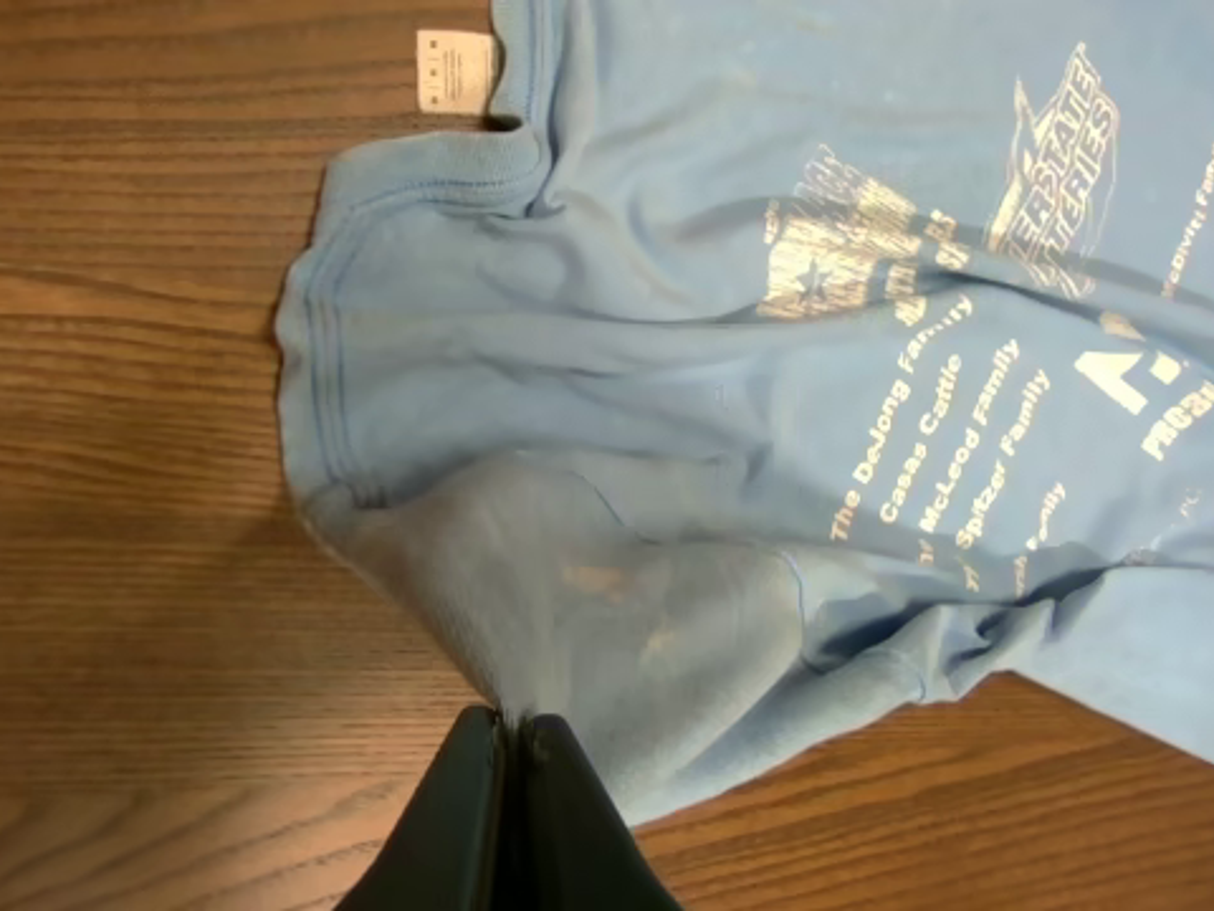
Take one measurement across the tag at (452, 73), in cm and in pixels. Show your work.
Real size: about 2.6 cm
Opposite edges: (418, 73), (496, 73)
Size in the image = 496 - 418 = 78 px
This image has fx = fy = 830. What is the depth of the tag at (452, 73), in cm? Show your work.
Depth = focal length * real size / size in the image = 830 * 2.6 / 78 = 27.7 cm
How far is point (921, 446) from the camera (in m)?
0.322
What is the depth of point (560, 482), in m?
0.274
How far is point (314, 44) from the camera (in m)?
0.258
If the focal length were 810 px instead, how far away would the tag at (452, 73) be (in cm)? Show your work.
Depth = focal length * real size / size in the image = 810 * 2.6 / 78 = 27.0 cm
